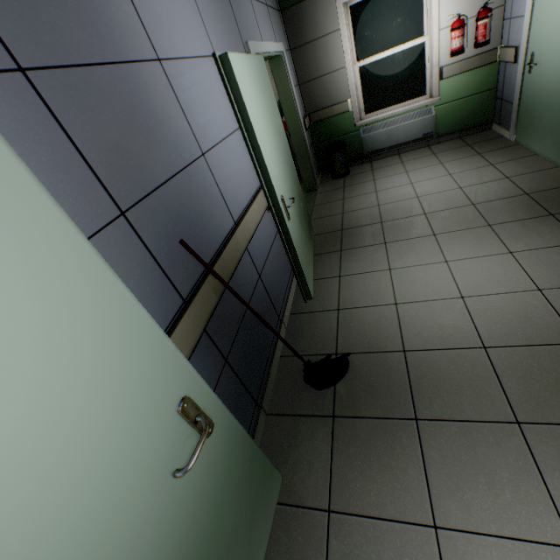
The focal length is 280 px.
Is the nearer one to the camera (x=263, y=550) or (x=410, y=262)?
(x=263, y=550)

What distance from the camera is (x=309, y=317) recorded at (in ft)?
8.72

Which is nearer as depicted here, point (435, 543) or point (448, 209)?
point (435, 543)

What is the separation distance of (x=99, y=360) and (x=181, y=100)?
1515 mm

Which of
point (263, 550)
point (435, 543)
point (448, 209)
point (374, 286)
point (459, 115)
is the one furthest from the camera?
point (459, 115)

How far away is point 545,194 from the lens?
294cm

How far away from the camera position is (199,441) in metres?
0.94

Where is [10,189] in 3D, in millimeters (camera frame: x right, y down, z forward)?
(-574, -193, 597)

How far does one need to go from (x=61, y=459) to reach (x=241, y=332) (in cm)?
126

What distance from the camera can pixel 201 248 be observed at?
1591mm

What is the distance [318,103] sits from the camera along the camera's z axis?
5.02 meters

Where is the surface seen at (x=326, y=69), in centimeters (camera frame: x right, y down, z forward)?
(78, -353, 469)

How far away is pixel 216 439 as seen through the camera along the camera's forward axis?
1136mm

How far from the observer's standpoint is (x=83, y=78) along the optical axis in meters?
1.04

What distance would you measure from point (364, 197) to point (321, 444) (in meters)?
3.59

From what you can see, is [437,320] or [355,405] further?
[437,320]

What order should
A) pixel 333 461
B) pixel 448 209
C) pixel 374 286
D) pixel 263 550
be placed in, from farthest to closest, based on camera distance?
1. pixel 448 209
2. pixel 374 286
3. pixel 333 461
4. pixel 263 550

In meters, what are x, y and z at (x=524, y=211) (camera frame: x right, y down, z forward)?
(2.48, -0.70, 2.84)

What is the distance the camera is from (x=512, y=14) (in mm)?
3738

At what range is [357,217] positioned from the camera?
388cm

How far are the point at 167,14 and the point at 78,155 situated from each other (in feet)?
4.03

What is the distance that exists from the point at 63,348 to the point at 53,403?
12 cm

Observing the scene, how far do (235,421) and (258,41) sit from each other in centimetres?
376
